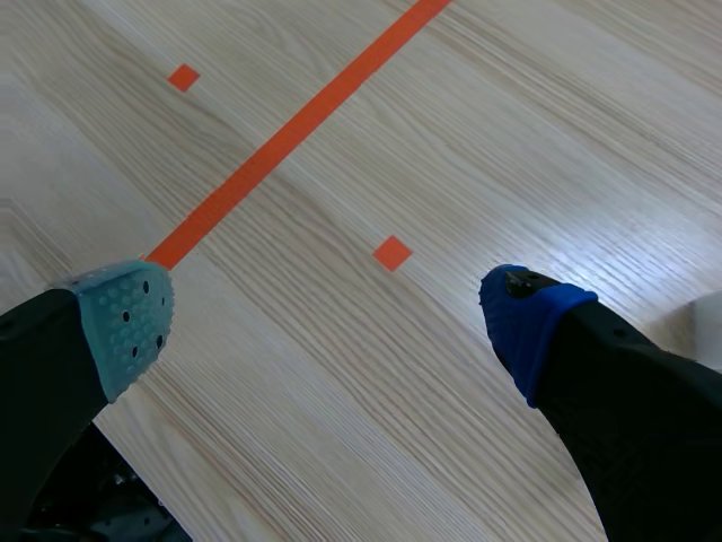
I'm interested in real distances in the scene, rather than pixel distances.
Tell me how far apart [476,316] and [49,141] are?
13.54 inches

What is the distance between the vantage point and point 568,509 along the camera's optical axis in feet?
0.84

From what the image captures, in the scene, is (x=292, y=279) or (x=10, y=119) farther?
(x=10, y=119)

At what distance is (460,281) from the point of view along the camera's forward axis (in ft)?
0.97

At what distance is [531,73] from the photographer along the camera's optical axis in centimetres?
33.5

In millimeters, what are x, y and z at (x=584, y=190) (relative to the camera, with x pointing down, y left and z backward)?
(-55, -153, -309)

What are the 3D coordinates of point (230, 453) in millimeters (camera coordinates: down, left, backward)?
(114, 85, -271)

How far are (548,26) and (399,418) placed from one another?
1.047ft

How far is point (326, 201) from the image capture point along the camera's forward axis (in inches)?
12.35

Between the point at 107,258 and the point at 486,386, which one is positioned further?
the point at 107,258

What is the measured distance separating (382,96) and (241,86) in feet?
0.36

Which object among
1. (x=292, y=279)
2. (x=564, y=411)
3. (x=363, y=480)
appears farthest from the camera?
(x=292, y=279)

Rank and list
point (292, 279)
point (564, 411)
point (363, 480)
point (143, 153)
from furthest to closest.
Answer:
point (143, 153), point (292, 279), point (363, 480), point (564, 411)

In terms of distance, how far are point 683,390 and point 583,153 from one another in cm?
29.5

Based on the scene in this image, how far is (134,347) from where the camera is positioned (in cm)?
10.4

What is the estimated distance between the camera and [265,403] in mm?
279

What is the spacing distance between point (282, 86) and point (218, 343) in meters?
0.20

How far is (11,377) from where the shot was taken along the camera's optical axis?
73mm

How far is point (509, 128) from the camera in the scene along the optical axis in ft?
1.06

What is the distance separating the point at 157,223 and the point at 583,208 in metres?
0.30

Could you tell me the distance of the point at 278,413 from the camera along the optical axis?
0.908 ft

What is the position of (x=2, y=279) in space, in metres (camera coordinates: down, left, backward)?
(0.007, 0.256, -0.305)

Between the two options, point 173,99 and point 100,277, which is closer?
point 100,277
